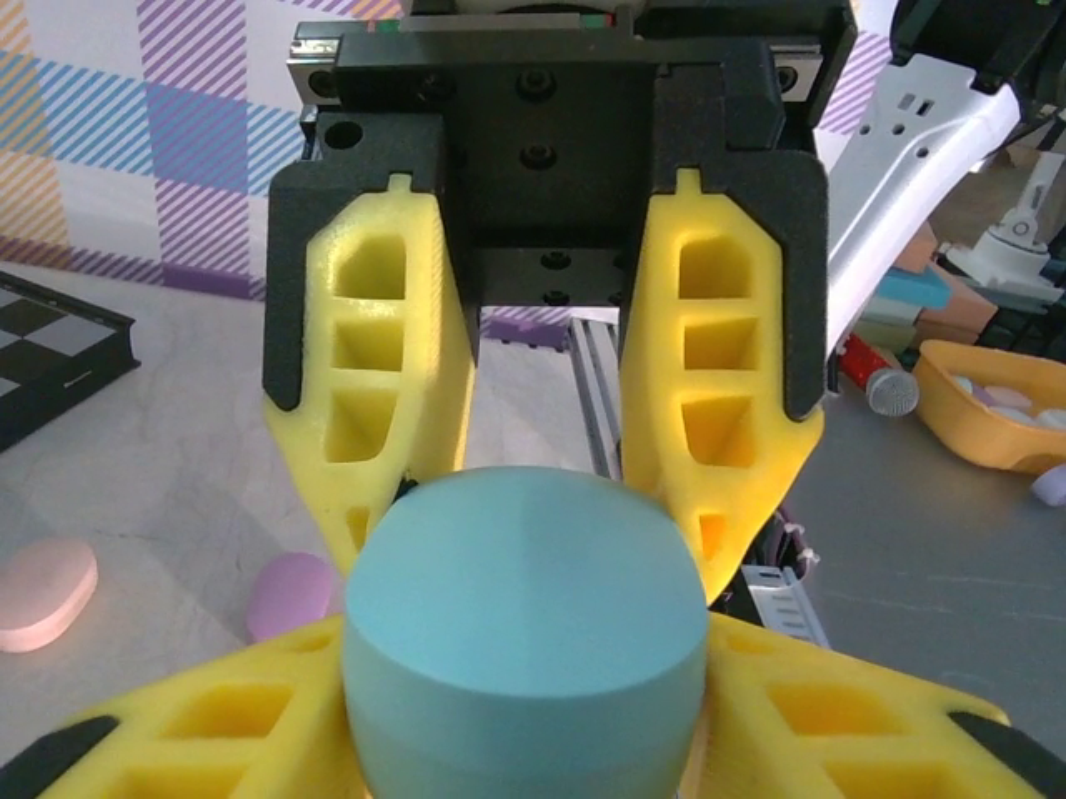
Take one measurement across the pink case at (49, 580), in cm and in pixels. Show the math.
Physical span ≈ 5.3 cm
Endpoints: (49, 540), (49, 643)
Span in pixels = 643 − 540 = 103 px
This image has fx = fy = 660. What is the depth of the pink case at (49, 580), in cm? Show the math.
Distance = focal length × physical span ÷ span in pixels = 660 × 5.3 ÷ 103 = 34.0 cm
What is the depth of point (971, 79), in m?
0.32
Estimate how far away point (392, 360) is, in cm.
10.4
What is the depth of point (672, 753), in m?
0.06
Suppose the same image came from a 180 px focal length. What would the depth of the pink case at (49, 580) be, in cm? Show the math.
Distance = focal length × physical span ÷ span in pixels = 180 × 5.3 ÷ 103 = 9.3 cm
